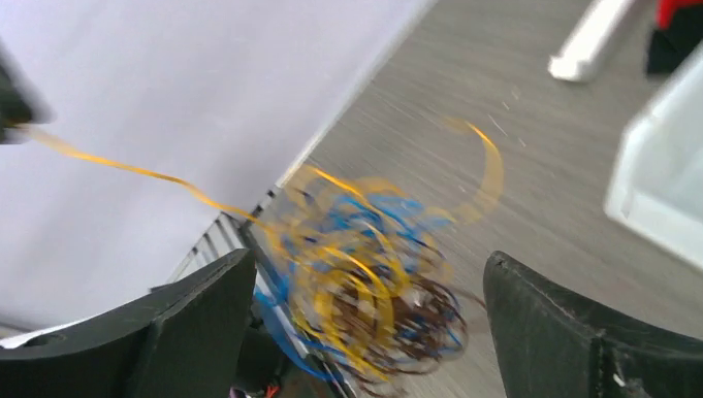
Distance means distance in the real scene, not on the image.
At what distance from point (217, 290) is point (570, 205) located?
1.081 ft

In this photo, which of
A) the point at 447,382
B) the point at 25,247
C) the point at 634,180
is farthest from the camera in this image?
the point at 25,247

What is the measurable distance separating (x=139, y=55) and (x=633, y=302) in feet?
1.995

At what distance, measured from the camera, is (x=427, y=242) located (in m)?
0.442

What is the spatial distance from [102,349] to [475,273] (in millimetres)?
356

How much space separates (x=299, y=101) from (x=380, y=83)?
15.5cm

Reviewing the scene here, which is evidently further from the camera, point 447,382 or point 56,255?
point 56,255

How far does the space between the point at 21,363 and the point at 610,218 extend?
37.3 cm

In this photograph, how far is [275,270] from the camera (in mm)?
580

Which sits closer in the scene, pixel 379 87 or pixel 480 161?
pixel 480 161

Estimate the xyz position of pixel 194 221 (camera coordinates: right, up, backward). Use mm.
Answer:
(-249, -36, -723)

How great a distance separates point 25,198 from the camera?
0.594 m

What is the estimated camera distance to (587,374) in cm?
7.5

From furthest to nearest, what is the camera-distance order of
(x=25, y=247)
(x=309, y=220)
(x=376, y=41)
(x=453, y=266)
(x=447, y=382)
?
1. (x=376, y=41)
2. (x=25, y=247)
3. (x=309, y=220)
4. (x=453, y=266)
5. (x=447, y=382)

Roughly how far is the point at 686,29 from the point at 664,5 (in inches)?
2.08

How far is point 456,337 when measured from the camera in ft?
1.223

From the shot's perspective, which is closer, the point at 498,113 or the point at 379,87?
the point at 498,113

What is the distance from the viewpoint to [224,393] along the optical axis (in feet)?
0.404

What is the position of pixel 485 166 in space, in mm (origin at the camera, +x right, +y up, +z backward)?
(135, 33, -442)

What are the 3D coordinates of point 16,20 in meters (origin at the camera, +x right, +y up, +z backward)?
(-0.374, 0.200, -0.517)

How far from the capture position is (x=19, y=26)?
1.709ft

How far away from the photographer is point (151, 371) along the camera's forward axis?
8.3cm

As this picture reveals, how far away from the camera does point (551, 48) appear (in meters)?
0.460
